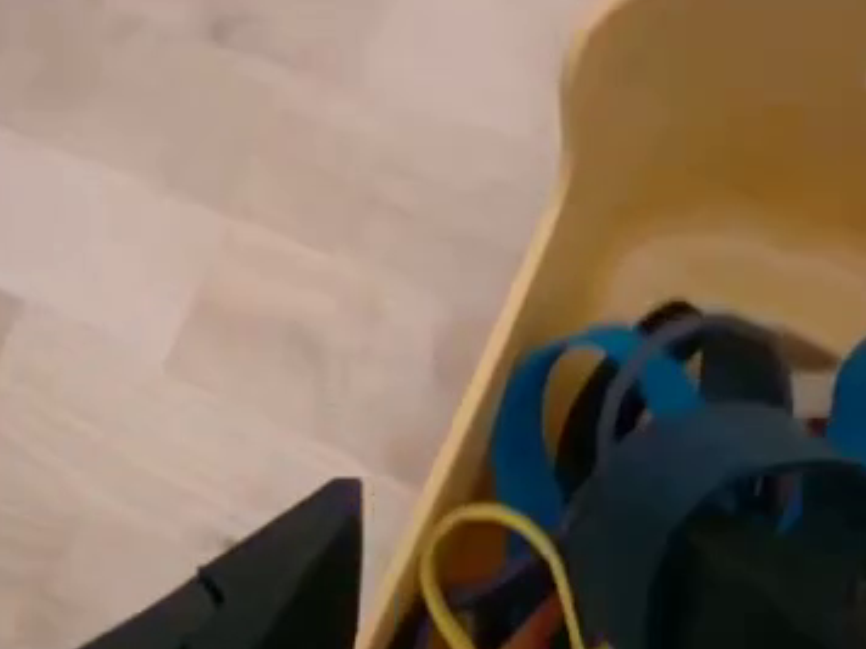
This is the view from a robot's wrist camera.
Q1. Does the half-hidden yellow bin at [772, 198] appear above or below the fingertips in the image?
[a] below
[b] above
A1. [b]

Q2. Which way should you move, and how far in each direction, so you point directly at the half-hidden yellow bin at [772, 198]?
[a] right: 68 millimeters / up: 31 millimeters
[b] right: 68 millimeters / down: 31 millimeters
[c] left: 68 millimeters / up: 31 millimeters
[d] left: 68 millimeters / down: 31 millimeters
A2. [a]

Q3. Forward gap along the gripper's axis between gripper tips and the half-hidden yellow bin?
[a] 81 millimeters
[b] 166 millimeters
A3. [a]

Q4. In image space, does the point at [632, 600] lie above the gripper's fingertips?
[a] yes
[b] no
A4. [b]

